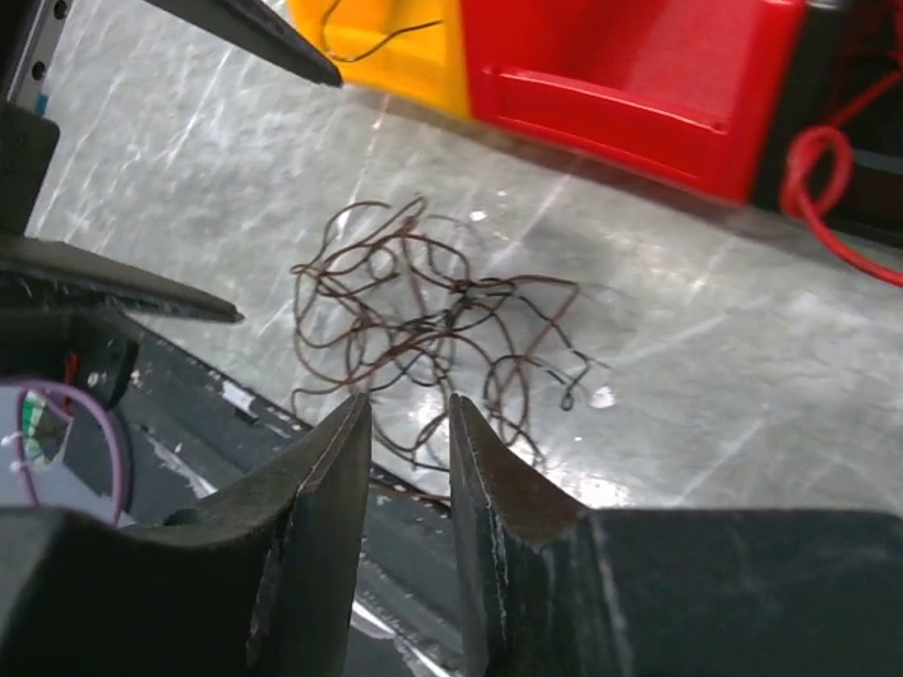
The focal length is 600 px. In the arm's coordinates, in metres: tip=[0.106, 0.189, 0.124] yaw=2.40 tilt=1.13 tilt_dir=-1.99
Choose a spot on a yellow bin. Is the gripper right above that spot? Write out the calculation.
Yellow bin: at (337, 8)
Going straight down, the gripper lands at: (581, 416)
Offset right in the picture ≈ -0.110 m
Offset up in the picture ≈ 0.215 m
Picture right, in the arm's axes = (cos(yaw), sin(yaw)) = (cos(2.40), sin(2.40)) = (-0.737, 0.675)
Picture up, in the arm's axes = (-sin(yaw), cos(yaw)) = (-0.675, -0.737)
Move = offset right · picture right + offset up · picture up = -0.110 · (-0.737, 0.675) + 0.215 · (-0.675, -0.737) = (-0.064, -0.233) m
Goal = tip + move = (0.106, 0.189) + (-0.064, -0.233) = (0.042, -0.044) m
Length of the move = √((-0.064)² + (-0.233)²) = 0.242 m
Lined up (within 0.02 m)? 0.242 ≥ 0.02, so no
